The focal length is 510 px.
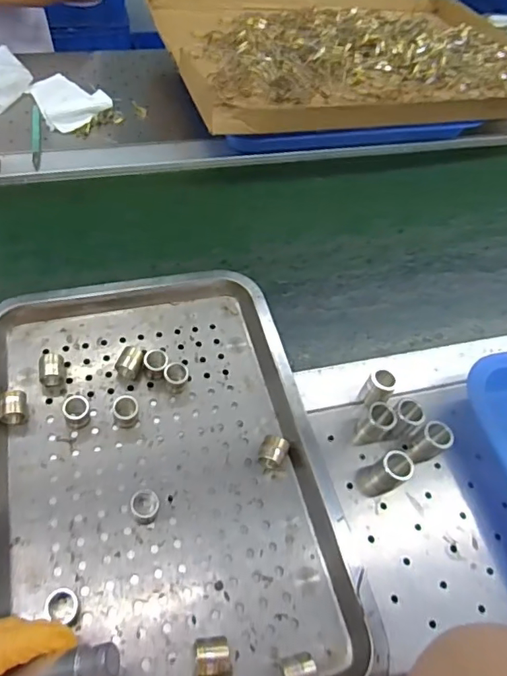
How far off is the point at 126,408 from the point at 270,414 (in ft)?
0.391

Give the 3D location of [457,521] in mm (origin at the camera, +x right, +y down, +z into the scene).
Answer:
(155, 140, 425)

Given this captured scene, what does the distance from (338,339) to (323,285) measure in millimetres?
69

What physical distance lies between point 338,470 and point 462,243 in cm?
33.1

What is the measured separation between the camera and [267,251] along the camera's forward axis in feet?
1.808

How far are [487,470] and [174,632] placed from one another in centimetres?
27.9

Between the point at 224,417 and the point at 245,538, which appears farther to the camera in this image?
the point at 224,417

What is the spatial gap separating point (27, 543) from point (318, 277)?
362 millimetres

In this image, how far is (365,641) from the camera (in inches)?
13.86

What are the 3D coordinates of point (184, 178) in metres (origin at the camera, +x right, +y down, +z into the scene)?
(-0.084, -0.193, 0.596)

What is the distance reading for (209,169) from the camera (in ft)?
2.010

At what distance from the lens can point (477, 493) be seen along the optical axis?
45.6cm

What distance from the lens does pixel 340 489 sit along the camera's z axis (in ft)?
1.370

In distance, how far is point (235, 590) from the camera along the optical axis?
36.3 cm

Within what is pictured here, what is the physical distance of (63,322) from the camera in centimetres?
44.5

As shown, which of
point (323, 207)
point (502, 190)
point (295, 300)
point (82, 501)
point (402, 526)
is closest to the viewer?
point (82, 501)

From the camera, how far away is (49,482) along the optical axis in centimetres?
37.4

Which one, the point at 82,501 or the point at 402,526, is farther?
the point at 402,526

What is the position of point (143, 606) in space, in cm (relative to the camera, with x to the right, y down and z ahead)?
(-7.4, 17.8, 34.6)

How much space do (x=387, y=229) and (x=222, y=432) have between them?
0.326 meters

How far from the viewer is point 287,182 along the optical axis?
0.622 meters

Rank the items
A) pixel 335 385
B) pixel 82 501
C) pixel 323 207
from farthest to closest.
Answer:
pixel 323 207 → pixel 335 385 → pixel 82 501
